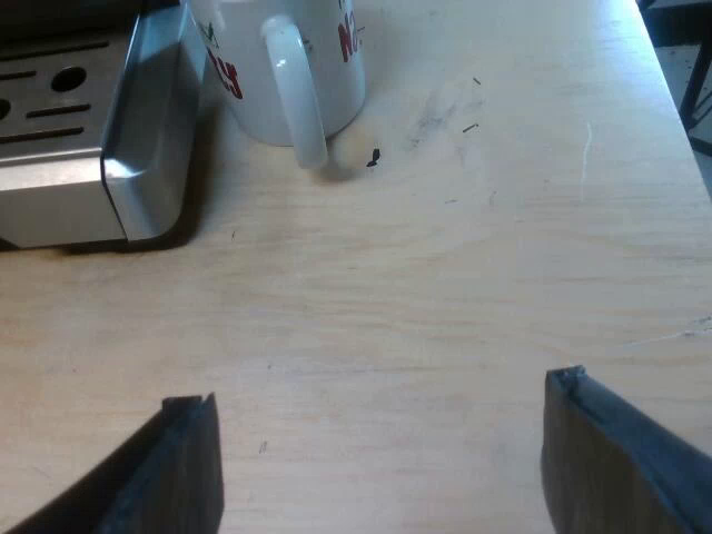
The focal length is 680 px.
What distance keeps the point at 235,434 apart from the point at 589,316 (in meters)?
0.164

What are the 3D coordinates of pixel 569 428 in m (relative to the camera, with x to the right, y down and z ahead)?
(0.031, 0.023, 0.104)

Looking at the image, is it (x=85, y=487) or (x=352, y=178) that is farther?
(x=352, y=178)

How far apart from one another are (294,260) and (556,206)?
134 mm

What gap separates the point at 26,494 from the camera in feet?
0.958

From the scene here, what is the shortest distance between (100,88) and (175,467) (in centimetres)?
29.8

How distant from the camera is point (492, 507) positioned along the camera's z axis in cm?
26.4

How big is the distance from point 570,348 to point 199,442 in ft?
0.727

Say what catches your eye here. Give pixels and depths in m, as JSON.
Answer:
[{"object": "steel espresso machine", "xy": [145, 167], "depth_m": 0.321}, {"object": "pale wooden table", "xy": [445, 289], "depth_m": 0.321}]

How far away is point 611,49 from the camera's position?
397 millimetres

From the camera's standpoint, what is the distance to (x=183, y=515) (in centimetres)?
9.8

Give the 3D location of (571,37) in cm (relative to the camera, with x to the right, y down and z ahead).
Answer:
(12.2, -14.4, 40.6)

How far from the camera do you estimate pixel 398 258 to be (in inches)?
13.19

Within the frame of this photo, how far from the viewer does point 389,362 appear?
0.998 feet

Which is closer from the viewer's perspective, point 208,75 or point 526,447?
point 526,447

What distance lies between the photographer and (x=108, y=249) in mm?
361

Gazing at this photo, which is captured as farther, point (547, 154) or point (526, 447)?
point (547, 154)

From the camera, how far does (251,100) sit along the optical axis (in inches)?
14.20
